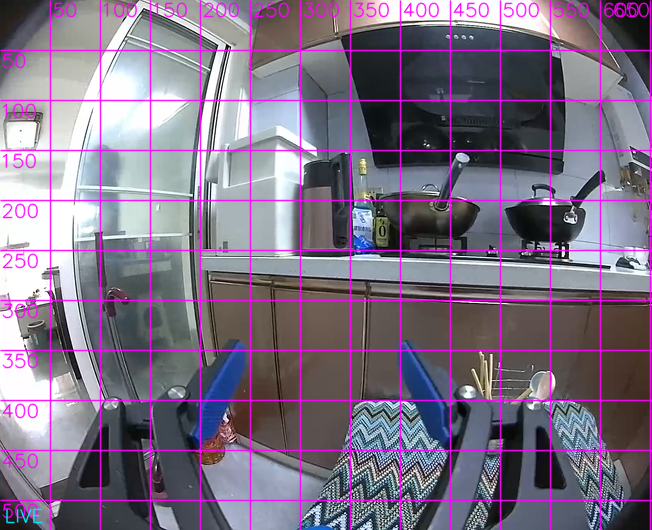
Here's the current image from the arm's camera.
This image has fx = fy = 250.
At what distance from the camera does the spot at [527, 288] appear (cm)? 39
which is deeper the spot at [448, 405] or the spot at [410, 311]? spot at [410, 311]
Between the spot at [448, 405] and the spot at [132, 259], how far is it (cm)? 96
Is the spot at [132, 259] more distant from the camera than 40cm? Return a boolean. True
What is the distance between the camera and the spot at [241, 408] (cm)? 81
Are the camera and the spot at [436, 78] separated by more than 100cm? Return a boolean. False
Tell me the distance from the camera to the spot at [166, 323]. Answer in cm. 85
